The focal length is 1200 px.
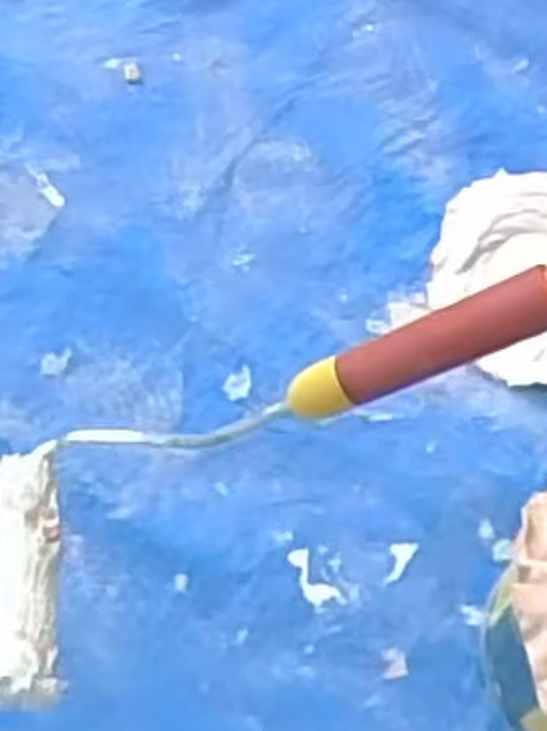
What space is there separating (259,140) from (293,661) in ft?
1.347

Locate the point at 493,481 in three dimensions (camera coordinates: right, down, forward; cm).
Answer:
(15.9, 8.1, 89.2)

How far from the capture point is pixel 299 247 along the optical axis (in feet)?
3.183

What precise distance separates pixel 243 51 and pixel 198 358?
284mm

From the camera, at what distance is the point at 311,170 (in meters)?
0.985

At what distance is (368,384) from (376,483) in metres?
0.412

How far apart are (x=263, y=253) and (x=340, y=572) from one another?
25.6 centimetres

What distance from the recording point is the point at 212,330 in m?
0.947

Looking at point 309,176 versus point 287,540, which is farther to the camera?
point 309,176

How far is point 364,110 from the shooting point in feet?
3.300

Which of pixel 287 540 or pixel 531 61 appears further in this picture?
pixel 531 61

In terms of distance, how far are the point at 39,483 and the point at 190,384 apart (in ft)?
1.113

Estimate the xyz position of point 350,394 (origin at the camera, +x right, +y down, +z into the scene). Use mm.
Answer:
(31, 11, 501)

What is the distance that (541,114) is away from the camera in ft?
3.273

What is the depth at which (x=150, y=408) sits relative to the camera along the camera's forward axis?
92.9 centimetres

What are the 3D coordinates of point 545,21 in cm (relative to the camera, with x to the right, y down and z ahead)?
(24.1, -30.2, 102.6)

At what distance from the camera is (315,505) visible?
894mm

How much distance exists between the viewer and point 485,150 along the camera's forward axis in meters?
0.985

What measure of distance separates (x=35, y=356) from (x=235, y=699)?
11.46 inches

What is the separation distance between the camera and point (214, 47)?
3.389 ft
